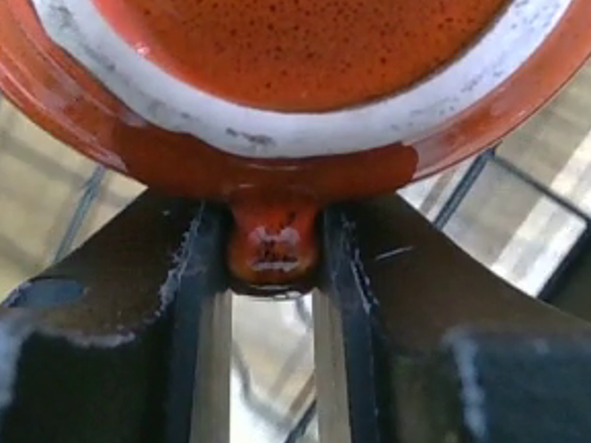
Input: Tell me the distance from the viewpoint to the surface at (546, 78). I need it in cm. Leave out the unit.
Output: 9.2
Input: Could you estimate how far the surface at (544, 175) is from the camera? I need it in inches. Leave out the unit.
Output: 8.1
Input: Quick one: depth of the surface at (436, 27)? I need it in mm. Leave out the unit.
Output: 85
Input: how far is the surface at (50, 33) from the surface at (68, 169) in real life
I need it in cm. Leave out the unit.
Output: 15.8
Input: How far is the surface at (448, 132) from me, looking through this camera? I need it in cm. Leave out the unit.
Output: 9.4
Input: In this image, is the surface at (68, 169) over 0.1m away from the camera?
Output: yes
